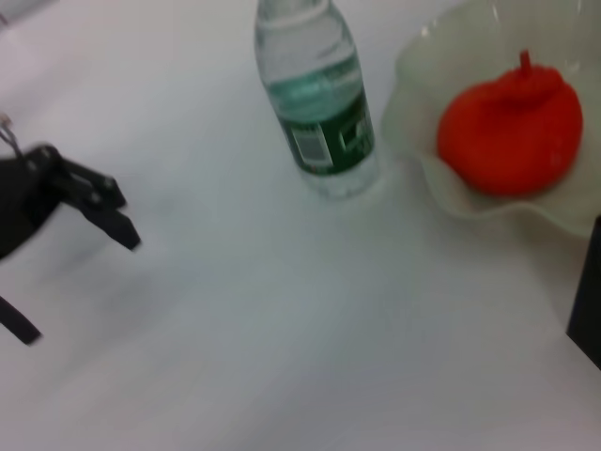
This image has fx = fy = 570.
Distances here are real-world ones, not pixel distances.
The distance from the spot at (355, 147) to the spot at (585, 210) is 145 millimeters.
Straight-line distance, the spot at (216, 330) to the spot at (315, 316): 66 millimeters.
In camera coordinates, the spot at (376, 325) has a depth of 342 millimeters.
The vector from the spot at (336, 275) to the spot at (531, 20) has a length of 227 millimeters.
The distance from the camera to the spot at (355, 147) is 366 millimeters.
